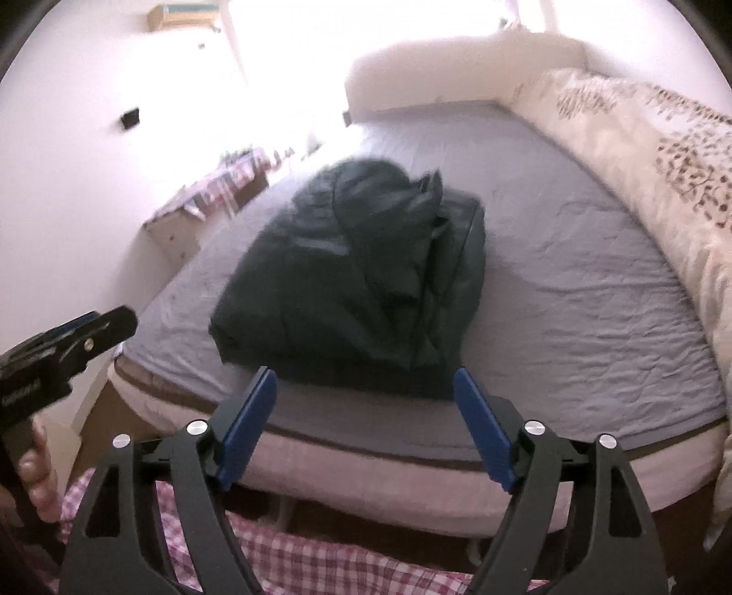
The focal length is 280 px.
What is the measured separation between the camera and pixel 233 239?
679mm

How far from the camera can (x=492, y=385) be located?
25.9cm

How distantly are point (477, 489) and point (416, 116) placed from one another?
6.246ft

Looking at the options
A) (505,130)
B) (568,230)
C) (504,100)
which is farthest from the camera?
(504,100)

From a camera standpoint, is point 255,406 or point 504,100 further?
point 504,100

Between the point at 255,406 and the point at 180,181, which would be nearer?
the point at 255,406

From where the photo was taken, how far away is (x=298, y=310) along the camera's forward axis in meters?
0.246

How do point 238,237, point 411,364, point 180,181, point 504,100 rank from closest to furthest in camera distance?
point 411,364, point 238,237, point 504,100, point 180,181

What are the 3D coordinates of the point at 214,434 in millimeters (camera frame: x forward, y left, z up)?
(76, 48, -40)

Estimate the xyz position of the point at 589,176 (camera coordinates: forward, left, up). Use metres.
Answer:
(0.546, -0.595, 0.347)

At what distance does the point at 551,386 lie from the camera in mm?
235

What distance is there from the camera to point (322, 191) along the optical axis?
1.017ft

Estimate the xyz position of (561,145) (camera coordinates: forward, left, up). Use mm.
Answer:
(708, -665, 549)

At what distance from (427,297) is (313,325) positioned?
104 millimetres

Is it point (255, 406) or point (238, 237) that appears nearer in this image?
point (255, 406)

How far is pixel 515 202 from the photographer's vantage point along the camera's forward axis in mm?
508

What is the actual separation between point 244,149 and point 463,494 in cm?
283.3

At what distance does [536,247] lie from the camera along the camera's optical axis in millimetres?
387

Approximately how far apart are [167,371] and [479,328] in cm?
47.0

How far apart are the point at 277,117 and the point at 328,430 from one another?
3.993 metres

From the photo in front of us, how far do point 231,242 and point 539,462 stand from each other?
75.4 centimetres

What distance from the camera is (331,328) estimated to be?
240 millimetres

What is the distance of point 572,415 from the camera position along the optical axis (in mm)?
206
